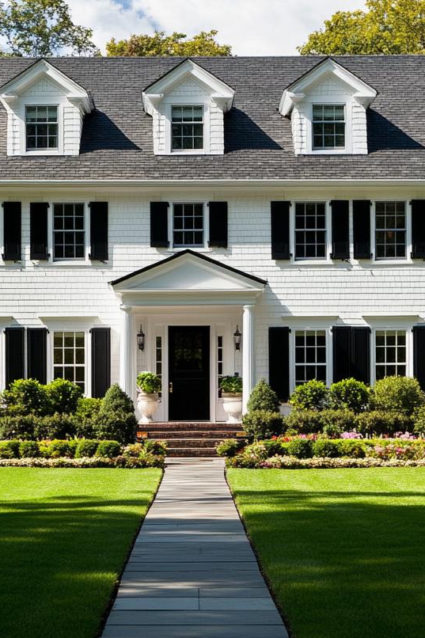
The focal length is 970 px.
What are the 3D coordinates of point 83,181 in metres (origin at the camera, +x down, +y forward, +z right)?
(-3.32, 23.41, -3.12)

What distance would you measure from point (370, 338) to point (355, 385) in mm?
1819

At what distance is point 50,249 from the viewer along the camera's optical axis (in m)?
23.8

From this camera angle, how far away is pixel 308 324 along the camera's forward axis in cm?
2400

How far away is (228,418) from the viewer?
76.8 ft

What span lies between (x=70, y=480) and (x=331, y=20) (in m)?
30.0

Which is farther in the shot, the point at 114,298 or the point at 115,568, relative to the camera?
the point at 114,298

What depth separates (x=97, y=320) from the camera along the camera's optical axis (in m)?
23.8

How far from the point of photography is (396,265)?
24039mm

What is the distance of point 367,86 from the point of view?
24224 millimetres

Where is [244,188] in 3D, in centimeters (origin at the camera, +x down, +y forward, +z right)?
(-320, 2393, 80)

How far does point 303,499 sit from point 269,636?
7.21m

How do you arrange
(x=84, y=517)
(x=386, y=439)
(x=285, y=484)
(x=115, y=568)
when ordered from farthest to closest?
1. (x=386, y=439)
2. (x=285, y=484)
3. (x=84, y=517)
4. (x=115, y=568)

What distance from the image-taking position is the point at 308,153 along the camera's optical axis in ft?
80.1

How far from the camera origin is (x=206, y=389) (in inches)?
950

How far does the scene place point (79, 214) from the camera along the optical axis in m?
24.1

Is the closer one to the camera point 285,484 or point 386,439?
point 285,484

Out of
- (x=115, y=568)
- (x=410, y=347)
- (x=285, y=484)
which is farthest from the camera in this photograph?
(x=410, y=347)

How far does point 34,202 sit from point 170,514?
1366 cm

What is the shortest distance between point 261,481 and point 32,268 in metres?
10.4

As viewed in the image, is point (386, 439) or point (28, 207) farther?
point (28, 207)

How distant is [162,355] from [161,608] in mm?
17407

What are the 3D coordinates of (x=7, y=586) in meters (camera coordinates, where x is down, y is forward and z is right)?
(2.07, 7.43, -1.58)
